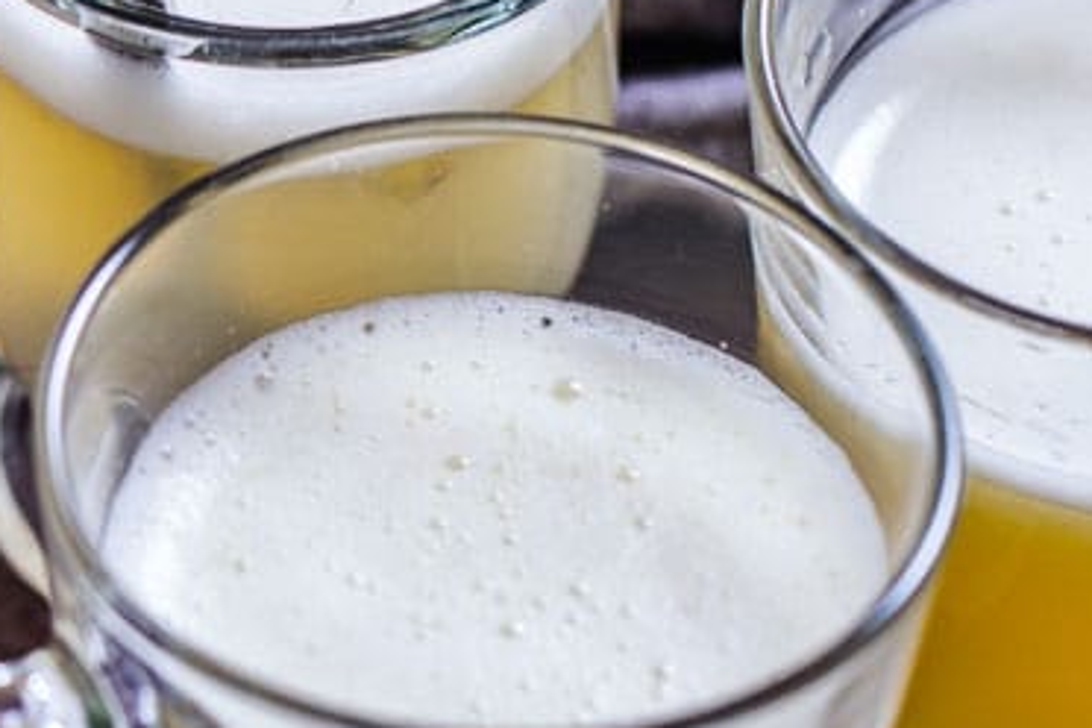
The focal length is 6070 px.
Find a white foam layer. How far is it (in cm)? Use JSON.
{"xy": [509, 585], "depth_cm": 46.0}
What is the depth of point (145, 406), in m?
0.47
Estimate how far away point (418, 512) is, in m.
0.47
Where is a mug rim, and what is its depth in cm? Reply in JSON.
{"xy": [579, 136], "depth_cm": 47.3}
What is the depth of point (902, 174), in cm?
50.7
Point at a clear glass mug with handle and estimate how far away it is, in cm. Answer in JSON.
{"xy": [438, 711], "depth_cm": 45.2}
